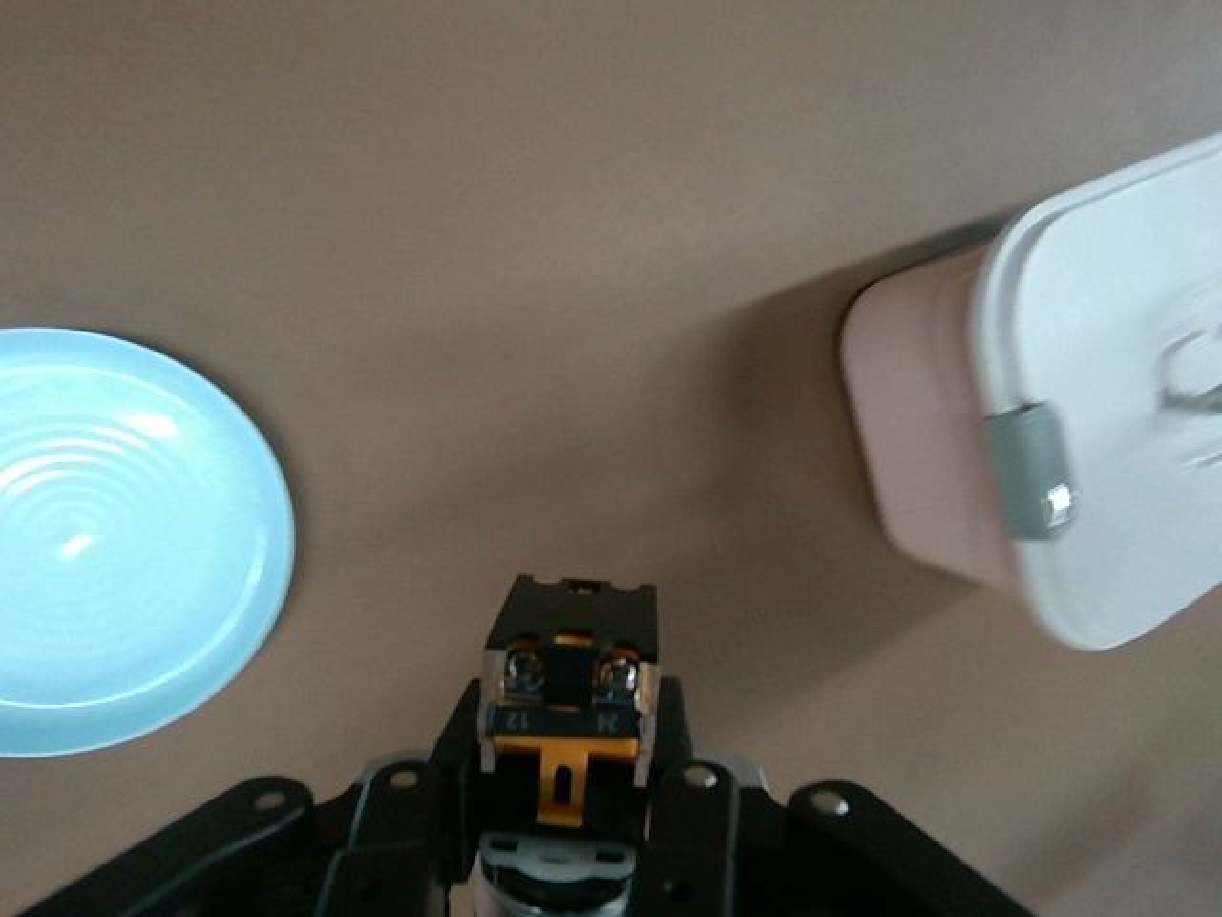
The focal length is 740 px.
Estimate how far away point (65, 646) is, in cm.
33.0
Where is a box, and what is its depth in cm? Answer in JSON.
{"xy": [1117, 383], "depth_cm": 37.0}
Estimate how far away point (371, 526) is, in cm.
38.2
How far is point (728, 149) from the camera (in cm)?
44.6
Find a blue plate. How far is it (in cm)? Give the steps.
Location: (115, 541)
Endpoints: (147, 348), (147, 732)
Apparent size = 732 - 348 = 384 px
True size ≈ 17.3 cm
Depth = focal length * true size / apparent size = 740 * 17.3 / 384 = 33.3 cm
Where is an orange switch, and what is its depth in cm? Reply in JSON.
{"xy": [569, 702], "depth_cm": 12.2}
